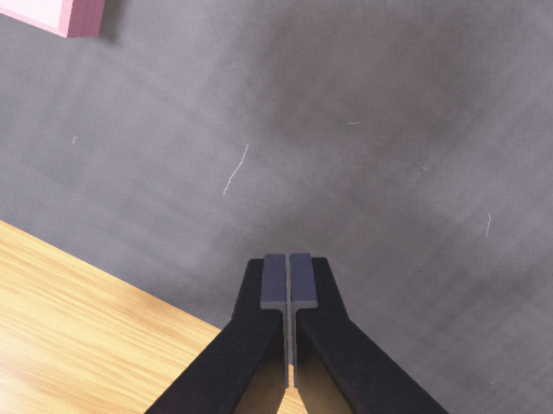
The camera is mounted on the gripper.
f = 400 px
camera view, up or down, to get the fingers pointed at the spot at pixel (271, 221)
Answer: For the fingers to point right at the spot at pixel (271, 221), the wrist-cam view says move up.
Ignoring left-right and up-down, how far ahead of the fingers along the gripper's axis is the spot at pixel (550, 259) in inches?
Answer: The forward offset of the spot at pixel (550, 259) from the gripper's fingertips along the gripper's axis is 1.0 inches.
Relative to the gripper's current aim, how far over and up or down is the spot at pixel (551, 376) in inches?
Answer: To aim the arm at the spot at pixel (551, 376), jog it 4.0 inches to the right and 2.2 inches down.
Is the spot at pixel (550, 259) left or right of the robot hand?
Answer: The spot at pixel (550, 259) lies to the gripper's right.
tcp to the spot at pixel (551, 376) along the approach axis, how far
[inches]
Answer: The axial distance from the jaws to the spot at pixel (551, 376) is 1.1 inches.
